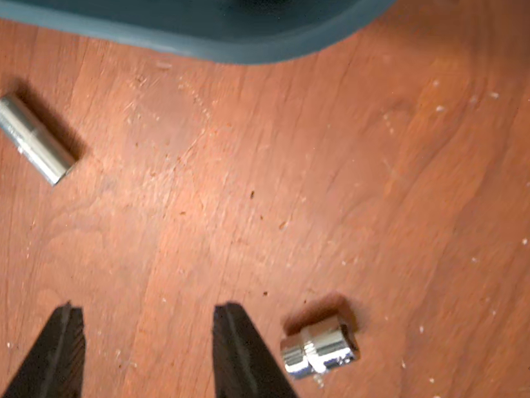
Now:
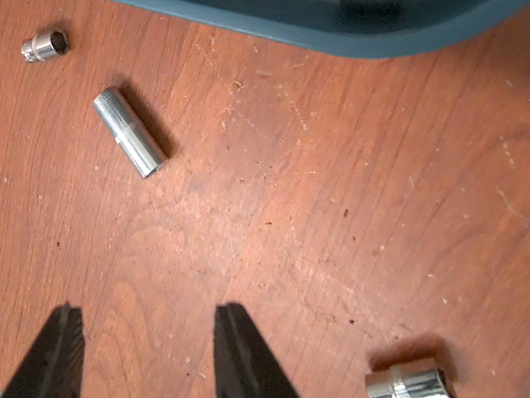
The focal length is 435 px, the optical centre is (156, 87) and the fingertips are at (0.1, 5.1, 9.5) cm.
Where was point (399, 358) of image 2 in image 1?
[308, 320]
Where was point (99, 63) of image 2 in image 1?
out of view
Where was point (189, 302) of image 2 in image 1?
[114, 299]
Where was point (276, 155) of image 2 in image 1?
[183, 145]
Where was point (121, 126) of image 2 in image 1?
[23, 134]
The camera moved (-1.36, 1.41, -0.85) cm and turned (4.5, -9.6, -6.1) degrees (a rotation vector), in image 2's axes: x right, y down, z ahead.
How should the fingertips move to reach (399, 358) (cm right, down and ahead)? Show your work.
Same point in image 1: (308, 320)
Lens distortion: small
Corrected for the turn = (308, 320) rotated by (-4.5, 9.6, 6.1) degrees = (374, 407)
Shift in y = 407 − 358 = 49 px
Pixels from centre = 407 − 87 = 320 px
Depth = (focal length × move down − pixels from centre × move ahead) / shift = (435 × 1.41 − 320 × (-0.85)) / 49 = (613.35 − (-272)) / 49 = 885.35 / 49 = 18.1 cm
Right of the camera ≈ 10.2 cm
Down from the camera ≈ 10.5 cm
From the fingertips = (right, down, depth) − fingertips = (10.2, 10.5, 18.1) − (0.1, 5.1, 9.5) = (10.1, 5.4, 8.6) cm
Would closing now pinch that exact spot? no
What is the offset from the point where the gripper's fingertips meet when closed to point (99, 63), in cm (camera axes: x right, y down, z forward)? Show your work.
Same point in image 1: out of view, so can't triangulate
Estimated depth ≈ 24.5 cm
Right of the camera = (x − centre x) × depth / focal length = (99 − 156) × 24.5 / 435 = -3.2 cm
Down from the camera = (y − centre y) × depth / focal length = (63 − 87) × 24.5 / 435 = -1.4 cm
From the fingertips = (right, down, depth) − fingertips = (-3.2, -1.4, 24.5) − (0.1, 5.1, 9.5) = (-3.3, -6.5, 15.0) cm
Would closing now pinch that exact spot? no
